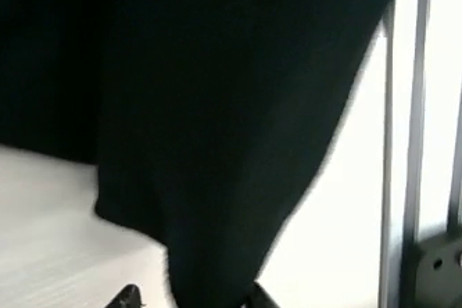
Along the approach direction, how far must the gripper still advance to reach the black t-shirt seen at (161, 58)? About 0.047m
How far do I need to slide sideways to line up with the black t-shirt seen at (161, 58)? Left 0.007m
